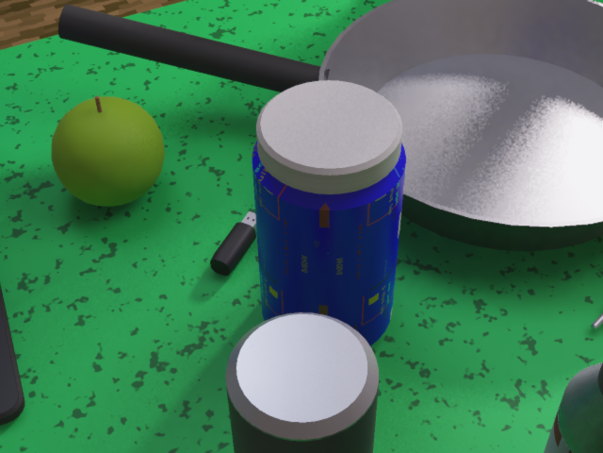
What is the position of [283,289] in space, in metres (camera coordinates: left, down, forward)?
(0.009, 0.030, 0.448)

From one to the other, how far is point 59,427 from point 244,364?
0.178m

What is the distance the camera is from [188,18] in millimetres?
706

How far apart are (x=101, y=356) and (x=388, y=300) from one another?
0.153m

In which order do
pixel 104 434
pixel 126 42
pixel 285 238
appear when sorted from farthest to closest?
pixel 126 42
pixel 104 434
pixel 285 238

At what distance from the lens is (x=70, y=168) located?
1.726ft

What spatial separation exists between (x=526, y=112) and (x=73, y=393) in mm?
343

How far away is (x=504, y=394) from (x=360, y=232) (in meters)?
0.124

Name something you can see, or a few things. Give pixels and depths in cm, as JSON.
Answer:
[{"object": "jar", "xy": [329, 204], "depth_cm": 39.8}]

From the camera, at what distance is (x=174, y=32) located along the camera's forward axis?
0.583m

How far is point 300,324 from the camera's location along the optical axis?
329 mm

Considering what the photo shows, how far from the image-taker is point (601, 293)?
511mm

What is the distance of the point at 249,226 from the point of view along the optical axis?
1.748ft

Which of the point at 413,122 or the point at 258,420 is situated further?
the point at 413,122

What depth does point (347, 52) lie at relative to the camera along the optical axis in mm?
610

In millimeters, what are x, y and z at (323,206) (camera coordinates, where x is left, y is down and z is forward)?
(-10, -9, 398)

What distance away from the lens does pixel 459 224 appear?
508mm

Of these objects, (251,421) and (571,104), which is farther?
(571,104)
